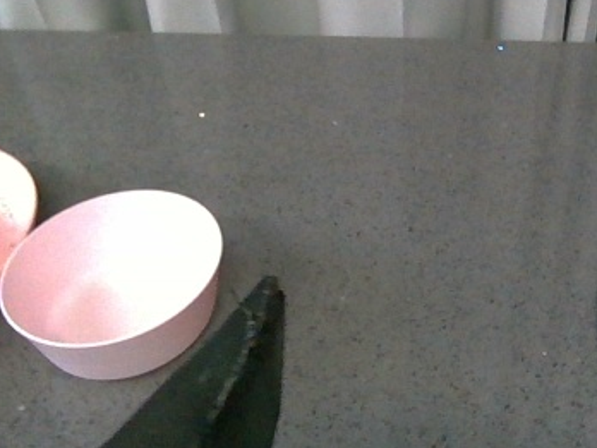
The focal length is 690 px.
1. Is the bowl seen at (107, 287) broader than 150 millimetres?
No
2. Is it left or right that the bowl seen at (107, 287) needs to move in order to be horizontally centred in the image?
Right
